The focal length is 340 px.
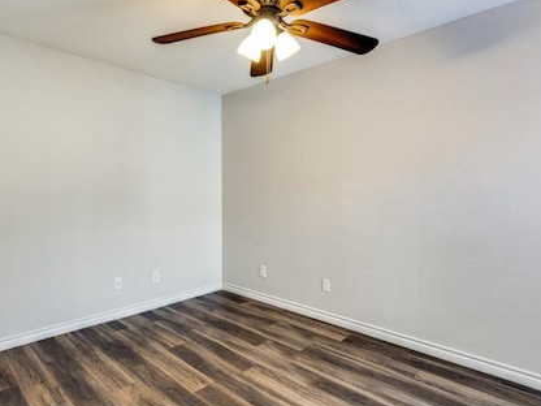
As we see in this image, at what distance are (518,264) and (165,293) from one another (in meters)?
3.07

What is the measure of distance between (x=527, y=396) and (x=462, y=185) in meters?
1.34

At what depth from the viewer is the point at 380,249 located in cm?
294

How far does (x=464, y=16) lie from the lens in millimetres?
2419

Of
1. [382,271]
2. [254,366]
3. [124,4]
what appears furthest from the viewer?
[382,271]

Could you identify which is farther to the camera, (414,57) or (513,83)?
(414,57)

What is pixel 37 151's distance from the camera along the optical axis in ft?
8.73

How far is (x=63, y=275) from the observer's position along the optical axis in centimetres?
286

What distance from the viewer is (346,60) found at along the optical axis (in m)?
3.05

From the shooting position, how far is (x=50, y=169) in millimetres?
2740

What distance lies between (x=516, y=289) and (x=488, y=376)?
620mm

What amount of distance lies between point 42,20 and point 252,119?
214 centimetres

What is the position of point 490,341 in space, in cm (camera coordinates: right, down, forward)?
(147, 92, 245)

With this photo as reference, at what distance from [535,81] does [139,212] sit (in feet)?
10.8

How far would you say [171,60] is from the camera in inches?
118

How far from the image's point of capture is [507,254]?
2363 mm

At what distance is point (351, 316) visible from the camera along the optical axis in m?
3.13

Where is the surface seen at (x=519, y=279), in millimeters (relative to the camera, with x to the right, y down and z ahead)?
(1579, 481, 2329)

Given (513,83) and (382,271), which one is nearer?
(513,83)

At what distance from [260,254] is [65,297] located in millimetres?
1922

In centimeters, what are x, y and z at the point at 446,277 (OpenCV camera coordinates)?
(127, 54, 261)

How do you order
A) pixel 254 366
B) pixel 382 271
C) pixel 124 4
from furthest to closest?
pixel 382 271 > pixel 254 366 > pixel 124 4

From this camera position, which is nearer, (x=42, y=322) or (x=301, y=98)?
(x=42, y=322)
